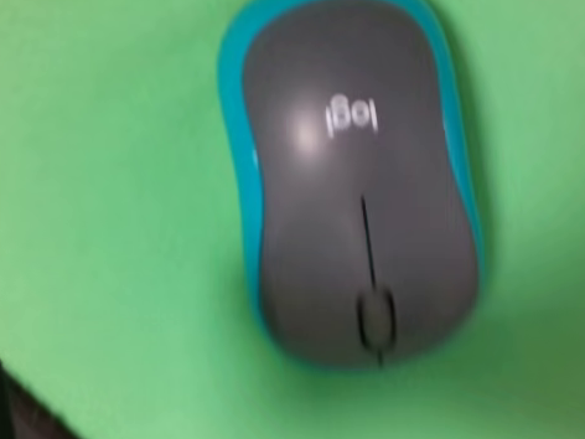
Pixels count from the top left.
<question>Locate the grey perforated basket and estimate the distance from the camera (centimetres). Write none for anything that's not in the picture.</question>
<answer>none</answer>
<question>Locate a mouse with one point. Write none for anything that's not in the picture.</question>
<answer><362, 185></answer>
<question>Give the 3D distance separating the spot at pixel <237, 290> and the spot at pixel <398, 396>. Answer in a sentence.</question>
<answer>They're about 5.3 centimetres apart.</answer>
